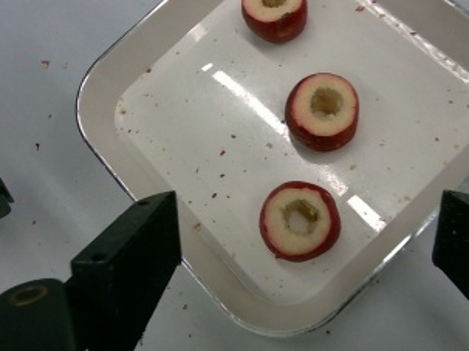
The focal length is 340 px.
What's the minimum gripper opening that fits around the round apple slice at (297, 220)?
approx. 2.9 cm
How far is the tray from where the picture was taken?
approx. 16.3 cm
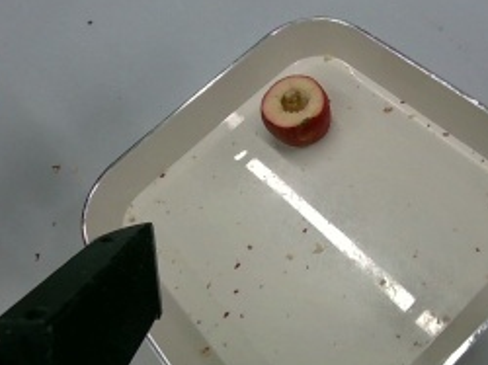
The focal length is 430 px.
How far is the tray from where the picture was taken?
approx. 16.7 cm
